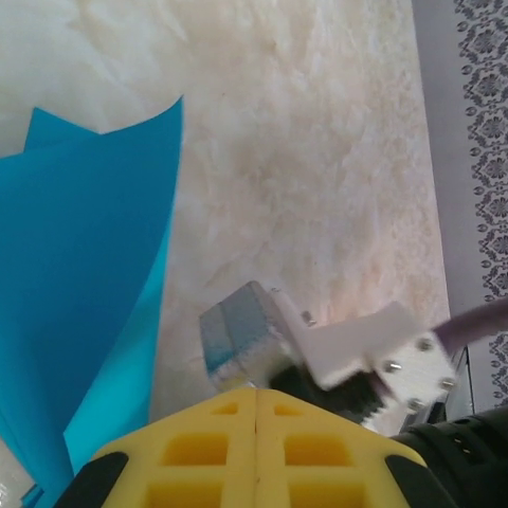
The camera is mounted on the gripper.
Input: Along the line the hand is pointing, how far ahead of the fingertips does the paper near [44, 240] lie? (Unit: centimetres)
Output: 4.7 cm or so.
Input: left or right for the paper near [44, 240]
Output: Left.
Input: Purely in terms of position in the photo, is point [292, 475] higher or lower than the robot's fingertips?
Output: Point [292, 475] is lower in the photo.
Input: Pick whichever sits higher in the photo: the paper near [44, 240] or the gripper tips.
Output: In the photo, the paper near [44, 240] appears higher than the gripper tips.
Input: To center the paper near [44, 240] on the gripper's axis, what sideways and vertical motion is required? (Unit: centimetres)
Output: You'd move 6.5 cm left and 2.1 cm up.
